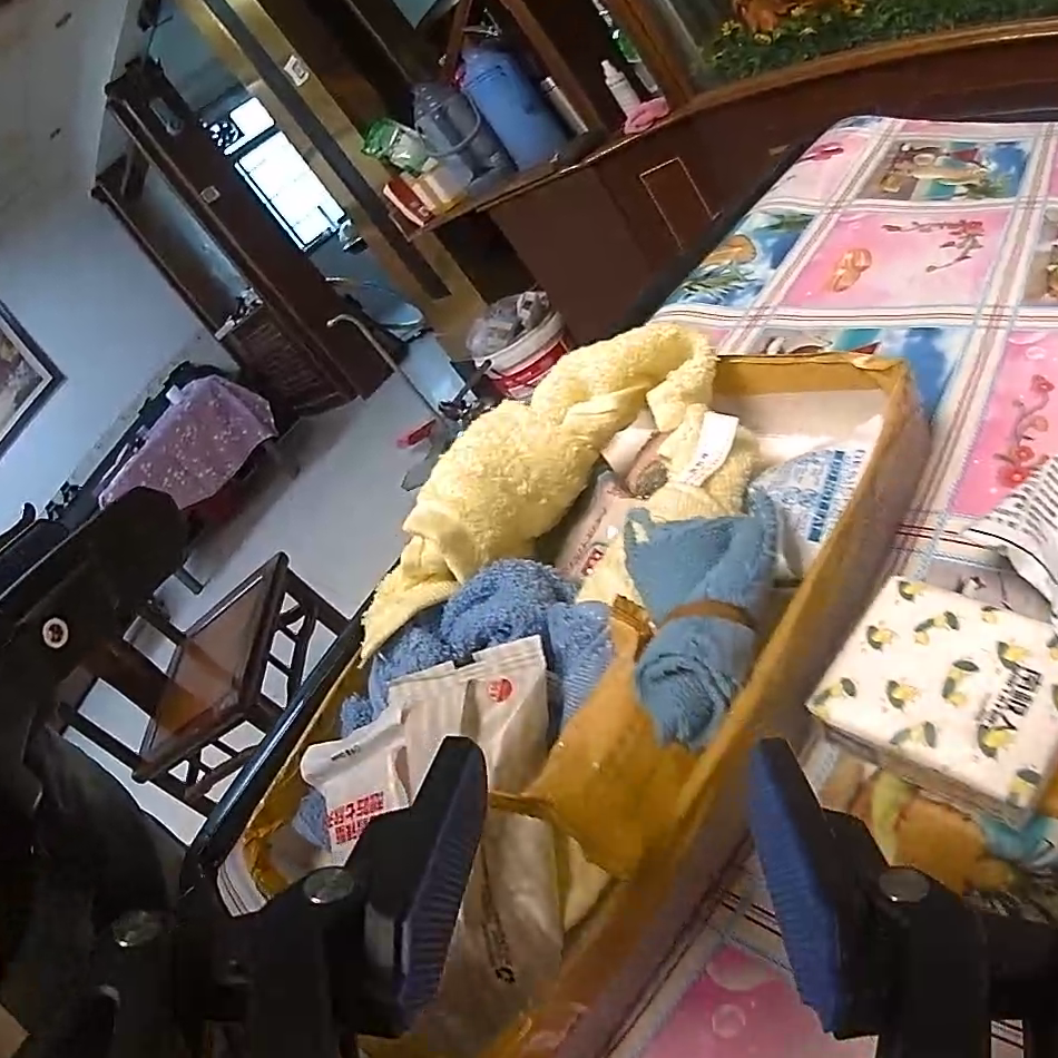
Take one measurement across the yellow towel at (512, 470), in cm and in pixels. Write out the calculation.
Actual size ≈ 5.8 cm
Endpoints: (474, 421), (555, 526)
Apparent size = √((555 - 474)² + (526 - 421)²) = 133 px
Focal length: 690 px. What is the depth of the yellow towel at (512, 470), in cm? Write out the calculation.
Distance from the camera = focal length · actual size / apparent size = 690 · 5.8 / 133 = 30.1 cm
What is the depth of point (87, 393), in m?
3.596
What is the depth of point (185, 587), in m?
3.296
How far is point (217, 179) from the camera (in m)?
2.721
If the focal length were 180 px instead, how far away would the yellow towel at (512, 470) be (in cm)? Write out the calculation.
Distance from the camera = focal length · actual size / apparent size = 180 · 5.8 / 133 = 7.8 cm
